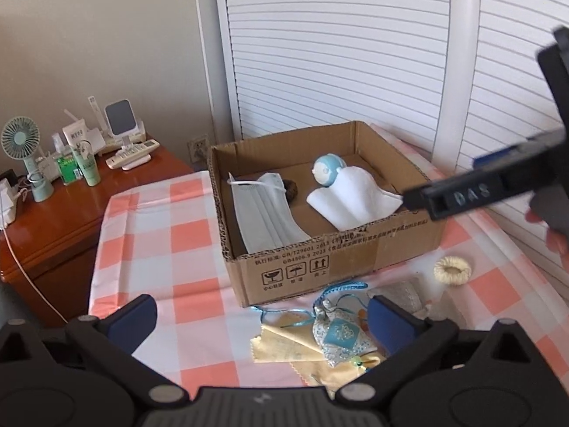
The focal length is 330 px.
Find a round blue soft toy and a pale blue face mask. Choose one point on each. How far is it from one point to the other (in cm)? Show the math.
Round blue soft toy: at (327, 166), depth ≈ 44.6 cm
Pale blue face mask: at (264, 217), depth ≈ 41.1 cm
Difference across the image ≈ 11.4 cm
Depth difference = 44.6 − 41.1 = 3.5 cm
Distance = √(difference across the image² + depth difference²) = √(11.4² + 3.5²) = 11.9 cm
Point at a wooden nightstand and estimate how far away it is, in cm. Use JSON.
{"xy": [53, 235], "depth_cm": 56.0}
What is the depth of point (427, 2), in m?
0.42
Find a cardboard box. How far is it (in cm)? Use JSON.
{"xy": [332, 257], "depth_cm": 32.0}
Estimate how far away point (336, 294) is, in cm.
34.1
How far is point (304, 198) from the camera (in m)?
0.46
